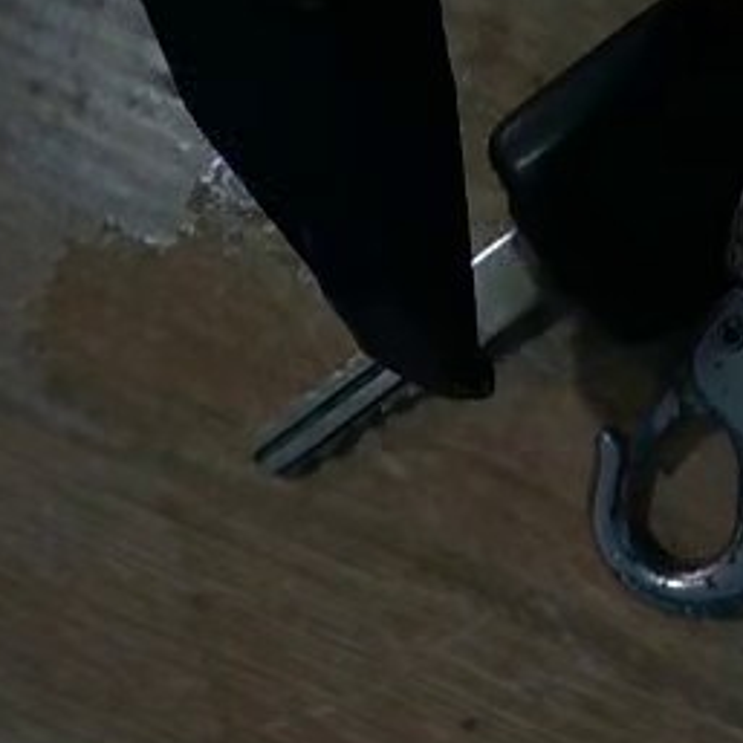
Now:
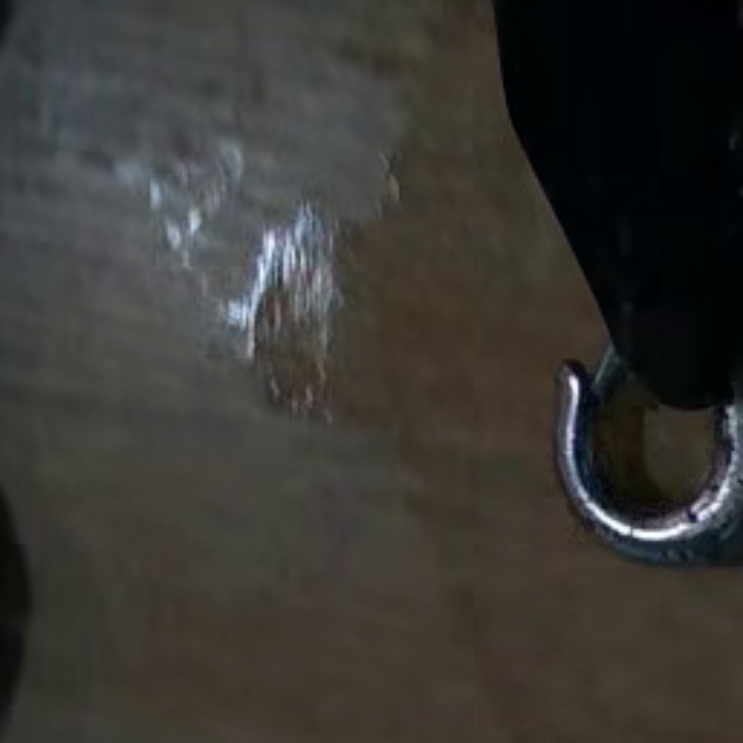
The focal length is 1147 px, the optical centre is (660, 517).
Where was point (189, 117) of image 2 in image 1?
[13, 107]
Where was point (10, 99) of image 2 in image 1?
out of view
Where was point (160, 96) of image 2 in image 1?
out of view
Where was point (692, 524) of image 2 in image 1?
moved
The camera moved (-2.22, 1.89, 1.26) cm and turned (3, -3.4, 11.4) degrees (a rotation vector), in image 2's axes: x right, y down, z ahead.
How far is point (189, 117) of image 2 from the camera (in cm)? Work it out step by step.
In image 1: (13, 107)
Lens distortion: too large to triangulate
Depth by eye ≈ 12.6 cm
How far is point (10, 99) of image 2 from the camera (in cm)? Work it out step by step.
In image 1: out of view, so can't triangulate
Depth by eye ≈ 12.9 cm
